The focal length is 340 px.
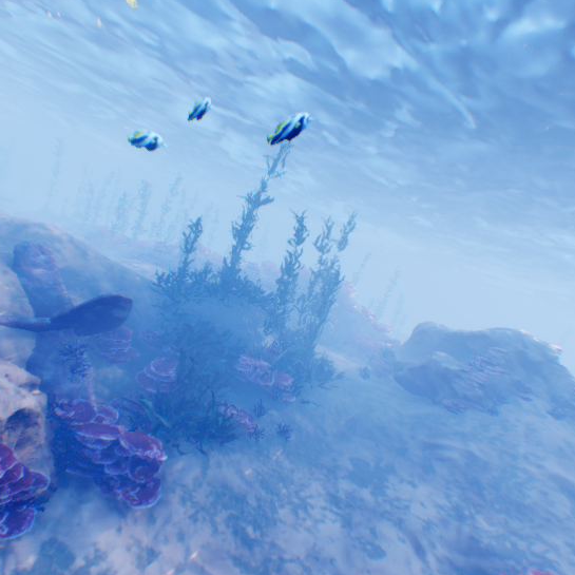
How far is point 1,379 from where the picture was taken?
19.2 feet

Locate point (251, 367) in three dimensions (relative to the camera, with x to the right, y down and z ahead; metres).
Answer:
(-1.29, 2.83, 11.73)

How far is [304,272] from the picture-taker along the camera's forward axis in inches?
1049

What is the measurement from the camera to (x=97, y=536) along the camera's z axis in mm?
5813

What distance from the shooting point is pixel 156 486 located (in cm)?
657

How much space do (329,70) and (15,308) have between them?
49.1 feet

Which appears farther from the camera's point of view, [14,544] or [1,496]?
[14,544]

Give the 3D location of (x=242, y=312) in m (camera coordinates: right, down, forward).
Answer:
(-1.87, 1.04, 13.53)

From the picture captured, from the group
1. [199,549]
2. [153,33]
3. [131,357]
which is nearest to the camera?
[199,549]

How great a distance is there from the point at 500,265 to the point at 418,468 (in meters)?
41.1

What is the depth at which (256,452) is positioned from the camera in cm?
917

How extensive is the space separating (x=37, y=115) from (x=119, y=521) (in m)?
64.4

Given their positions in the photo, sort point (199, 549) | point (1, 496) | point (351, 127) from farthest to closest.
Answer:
point (351, 127), point (199, 549), point (1, 496)

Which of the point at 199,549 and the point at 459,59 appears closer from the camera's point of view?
the point at 199,549

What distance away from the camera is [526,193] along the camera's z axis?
20831 mm

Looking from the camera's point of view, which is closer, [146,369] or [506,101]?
[146,369]

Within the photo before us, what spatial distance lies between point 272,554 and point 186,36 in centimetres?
2032

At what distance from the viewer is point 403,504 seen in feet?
28.8

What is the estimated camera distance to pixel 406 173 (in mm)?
23979

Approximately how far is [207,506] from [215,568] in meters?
1.18

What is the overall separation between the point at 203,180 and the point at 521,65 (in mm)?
53046

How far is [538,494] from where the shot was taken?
9.19 metres

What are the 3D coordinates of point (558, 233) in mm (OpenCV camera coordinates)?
(19522, -3849, 25668)
